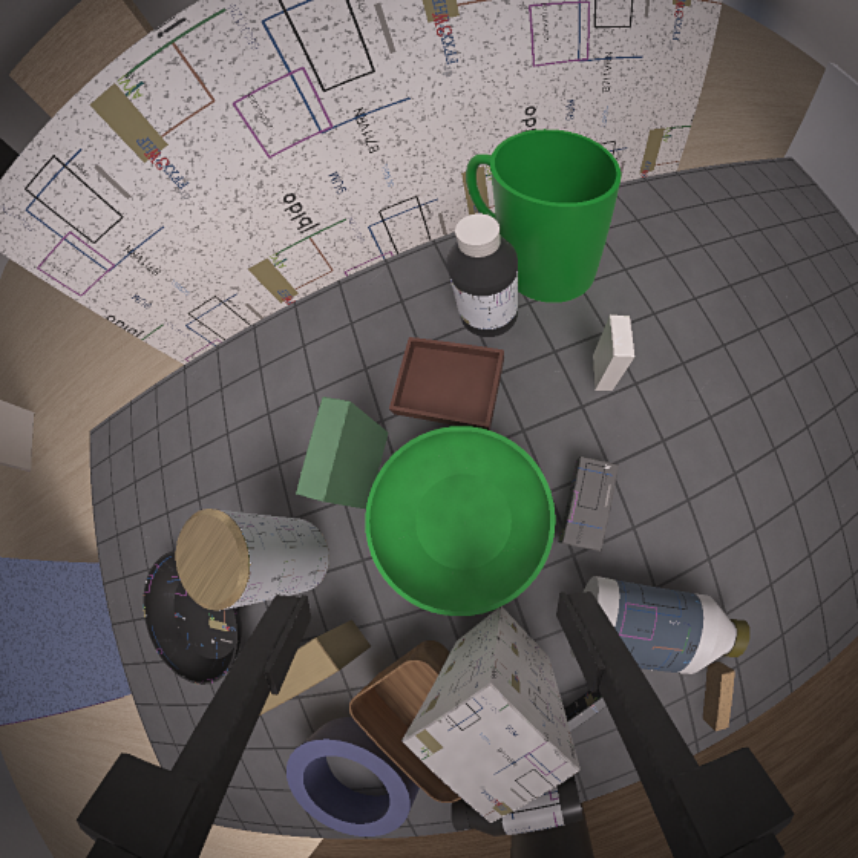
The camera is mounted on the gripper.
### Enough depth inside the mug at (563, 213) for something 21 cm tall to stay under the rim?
Nope.

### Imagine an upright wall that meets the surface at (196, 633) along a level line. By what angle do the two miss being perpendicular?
0 deg.

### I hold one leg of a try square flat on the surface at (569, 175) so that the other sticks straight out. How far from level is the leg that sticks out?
0 deg.

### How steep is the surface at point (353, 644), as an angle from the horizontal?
90 deg.

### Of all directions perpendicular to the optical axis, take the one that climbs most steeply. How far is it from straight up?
72 deg.

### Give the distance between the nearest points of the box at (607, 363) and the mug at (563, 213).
6 cm.

